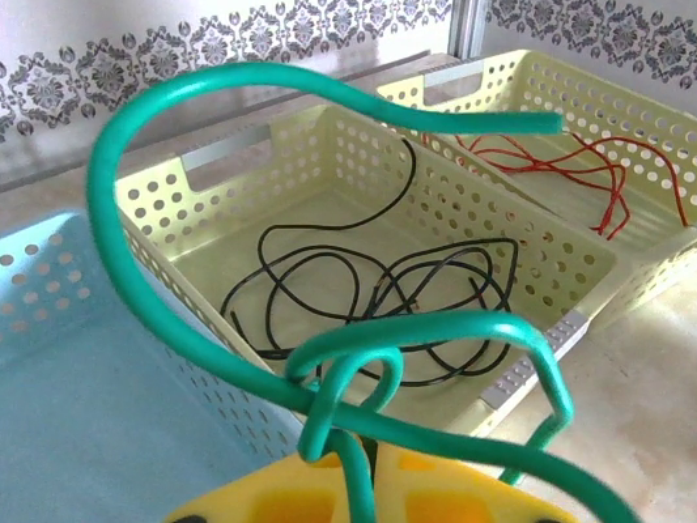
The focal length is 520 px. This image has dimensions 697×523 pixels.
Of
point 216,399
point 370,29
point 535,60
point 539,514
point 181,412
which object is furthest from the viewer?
point 370,29

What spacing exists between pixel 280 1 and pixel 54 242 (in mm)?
408

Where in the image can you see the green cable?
(517, 123)

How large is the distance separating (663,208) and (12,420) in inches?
21.26

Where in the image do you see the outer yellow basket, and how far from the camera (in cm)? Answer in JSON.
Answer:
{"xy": [689, 128], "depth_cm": 43.3}

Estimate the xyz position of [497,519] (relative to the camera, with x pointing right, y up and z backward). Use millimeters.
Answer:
(19, -33, -63)

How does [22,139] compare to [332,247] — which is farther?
[22,139]

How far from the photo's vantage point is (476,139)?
22.16 inches

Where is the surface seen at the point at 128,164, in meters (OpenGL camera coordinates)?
(-0.225, 0.100, -0.536)

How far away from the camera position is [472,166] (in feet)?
1.266

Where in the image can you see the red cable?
[543,165]

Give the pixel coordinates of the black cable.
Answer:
(374,300)

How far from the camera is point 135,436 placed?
0.302 metres

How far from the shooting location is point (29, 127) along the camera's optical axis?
50.8 cm

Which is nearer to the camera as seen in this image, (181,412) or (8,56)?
(181,412)

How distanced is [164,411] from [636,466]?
281 mm

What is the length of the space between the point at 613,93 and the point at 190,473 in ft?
1.582

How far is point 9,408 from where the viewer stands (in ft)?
1.039

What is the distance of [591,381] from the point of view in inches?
13.01

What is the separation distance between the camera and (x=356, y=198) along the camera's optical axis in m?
0.471

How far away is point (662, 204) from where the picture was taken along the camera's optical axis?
46.9 centimetres
